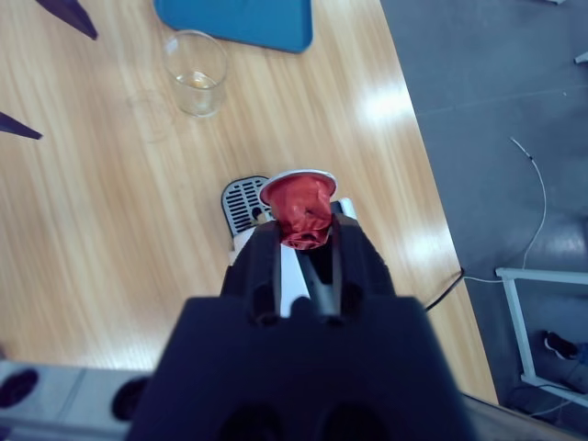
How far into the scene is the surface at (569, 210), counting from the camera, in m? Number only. 2.00
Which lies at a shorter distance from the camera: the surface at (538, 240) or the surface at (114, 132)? surface at (114, 132)
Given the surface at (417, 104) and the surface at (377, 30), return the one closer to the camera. surface at (377, 30)
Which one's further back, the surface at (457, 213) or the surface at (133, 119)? surface at (457, 213)
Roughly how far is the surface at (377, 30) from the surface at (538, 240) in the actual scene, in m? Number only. 2.03
